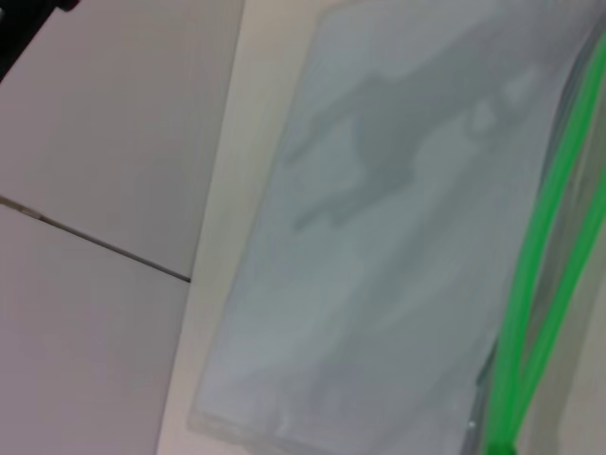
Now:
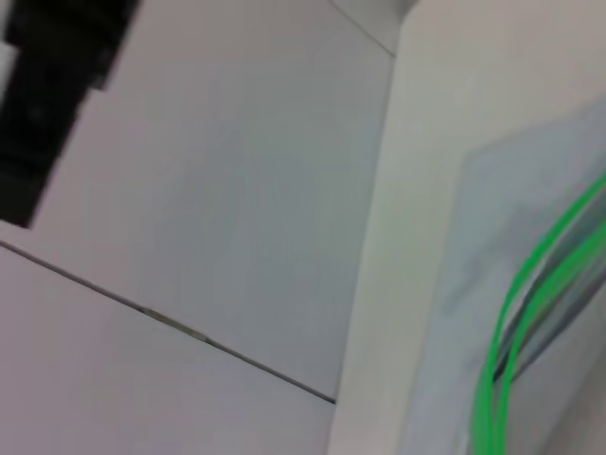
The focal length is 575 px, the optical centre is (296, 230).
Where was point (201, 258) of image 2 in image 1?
[33, 127]
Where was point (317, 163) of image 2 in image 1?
[172, 27]
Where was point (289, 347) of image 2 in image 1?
[141, 227]
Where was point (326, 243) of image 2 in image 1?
[182, 118]
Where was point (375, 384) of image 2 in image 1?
[231, 262]
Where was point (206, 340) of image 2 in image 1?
[44, 219]
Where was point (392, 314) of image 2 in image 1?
[250, 193]
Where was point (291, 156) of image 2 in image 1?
[141, 16]
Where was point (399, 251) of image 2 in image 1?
[259, 129]
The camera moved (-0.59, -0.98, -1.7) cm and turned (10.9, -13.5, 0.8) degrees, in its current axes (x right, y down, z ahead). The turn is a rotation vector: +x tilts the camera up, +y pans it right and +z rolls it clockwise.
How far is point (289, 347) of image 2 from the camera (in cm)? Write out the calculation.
Same point in image 1: (141, 227)
Lens distortion: small
Corrected for the turn = (141, 227) rotated by (-10.9, 13.5, -0.8) degrees = (280, 338)
Disparity in x = 280 − 289 = -9 px, too small to triangulate
Depth ≈ 43.6 cm
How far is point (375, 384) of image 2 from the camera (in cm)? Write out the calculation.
Same point in image 1: (231, 262)
Lens distortion: small
Corrected for the turn = (231, 262) rotated by (-10.9, 13.5, -0.8) degrees = (369, 375)
Disparity in y = 375 − 384 = -9 px, too small to triangulate
Depth ≈ 41.8 cm
